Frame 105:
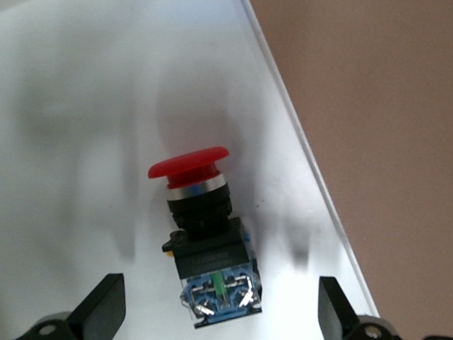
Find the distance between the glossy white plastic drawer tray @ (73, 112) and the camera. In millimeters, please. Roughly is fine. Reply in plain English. 190 mm from the camera.
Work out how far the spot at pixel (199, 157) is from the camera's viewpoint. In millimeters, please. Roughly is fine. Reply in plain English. Around 154 mm.
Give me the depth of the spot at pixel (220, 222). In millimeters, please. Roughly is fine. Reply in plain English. I'd estimate 158 mm.
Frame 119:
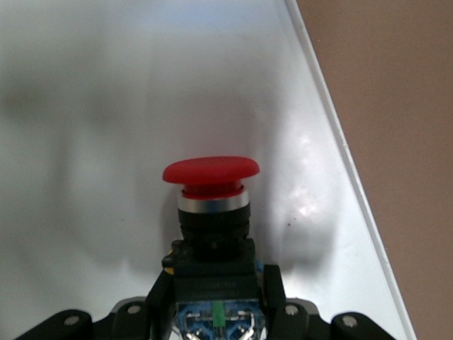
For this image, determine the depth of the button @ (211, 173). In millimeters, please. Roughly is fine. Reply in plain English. I'd say 136 mm.
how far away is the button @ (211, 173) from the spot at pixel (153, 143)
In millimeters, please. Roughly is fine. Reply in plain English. It comes to 45 mm.
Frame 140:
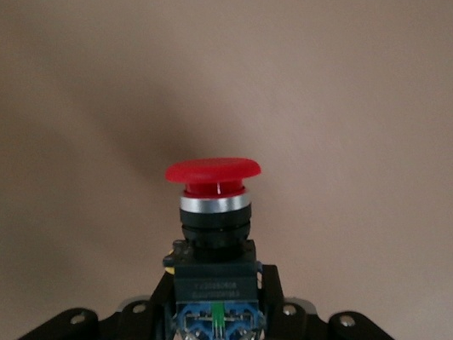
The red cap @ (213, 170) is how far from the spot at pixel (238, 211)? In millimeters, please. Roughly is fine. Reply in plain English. roughly 19 mm
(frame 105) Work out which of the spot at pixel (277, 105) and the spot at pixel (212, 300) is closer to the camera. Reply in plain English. The spot at pixel (212, 300), it seems.
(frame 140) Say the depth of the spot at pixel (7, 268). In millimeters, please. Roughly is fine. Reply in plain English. Estimated at 354 mm.
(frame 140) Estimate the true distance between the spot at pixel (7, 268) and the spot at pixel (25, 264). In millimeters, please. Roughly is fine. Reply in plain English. It's about 18 mm.
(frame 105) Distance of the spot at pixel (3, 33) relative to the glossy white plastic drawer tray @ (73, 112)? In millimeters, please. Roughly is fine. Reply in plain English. Around 59 mm.
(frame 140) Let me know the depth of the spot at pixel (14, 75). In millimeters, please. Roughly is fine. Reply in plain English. The spot at pixel (14, 75) sits about 319 mm away.
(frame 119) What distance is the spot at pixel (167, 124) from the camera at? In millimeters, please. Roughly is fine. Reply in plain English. Around 164 mm.
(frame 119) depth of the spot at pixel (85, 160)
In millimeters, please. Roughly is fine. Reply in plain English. Approximately 170 mm.
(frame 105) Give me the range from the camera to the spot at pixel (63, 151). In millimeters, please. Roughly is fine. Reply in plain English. Around 192 mm.
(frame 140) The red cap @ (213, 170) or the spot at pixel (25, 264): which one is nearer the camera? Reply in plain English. The red cap @ (213, 170) is closer.
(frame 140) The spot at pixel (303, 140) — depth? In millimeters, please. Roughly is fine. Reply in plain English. About 328 mm from the camera.
